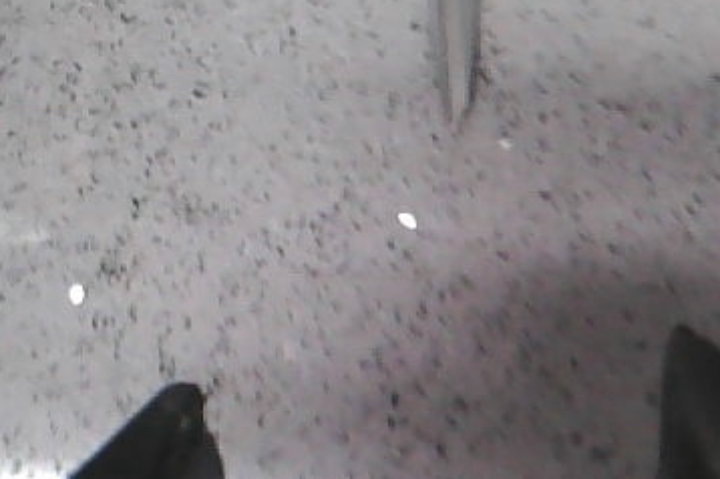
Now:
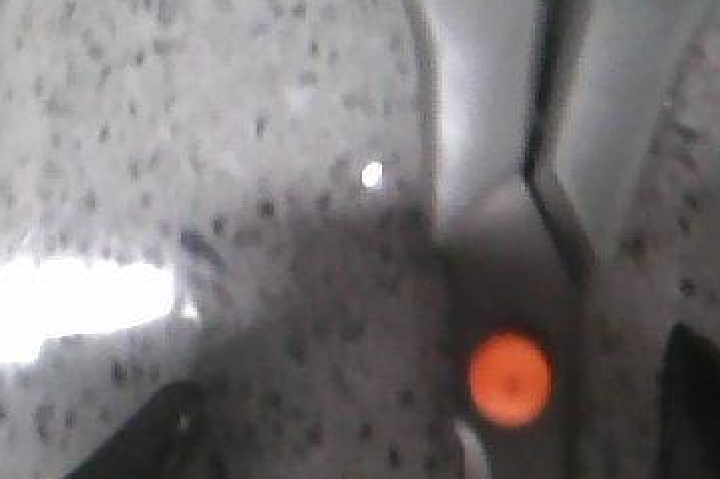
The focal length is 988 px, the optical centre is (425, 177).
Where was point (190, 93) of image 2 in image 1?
out of view
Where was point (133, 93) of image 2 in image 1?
out of view
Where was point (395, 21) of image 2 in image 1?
out of view
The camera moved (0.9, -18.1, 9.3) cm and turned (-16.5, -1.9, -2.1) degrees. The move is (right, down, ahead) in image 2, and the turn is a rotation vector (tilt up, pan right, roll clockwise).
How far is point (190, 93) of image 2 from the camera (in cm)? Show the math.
In image 1: out of view, so can't triangulate
Depth ≈ 12.1 cm
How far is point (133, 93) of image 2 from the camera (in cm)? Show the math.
In image 1: out of view, so can't triangulate
Depth ≈ 12.1 cm
